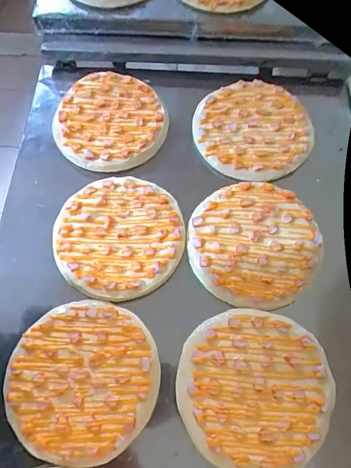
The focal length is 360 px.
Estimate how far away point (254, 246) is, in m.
0.544
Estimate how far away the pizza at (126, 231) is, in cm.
56.2
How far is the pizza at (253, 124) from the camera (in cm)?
65.5
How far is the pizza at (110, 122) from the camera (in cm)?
63.7
